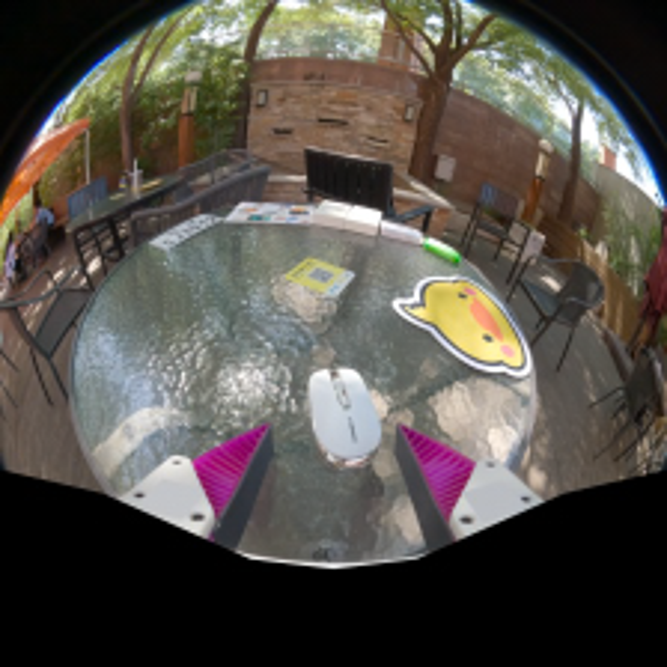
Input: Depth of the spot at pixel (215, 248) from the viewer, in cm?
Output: 44.0cm
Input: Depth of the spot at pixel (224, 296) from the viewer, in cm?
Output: 34.4cm
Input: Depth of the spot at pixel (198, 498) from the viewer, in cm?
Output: 7.0cm
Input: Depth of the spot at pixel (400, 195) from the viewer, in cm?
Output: 216.3cm
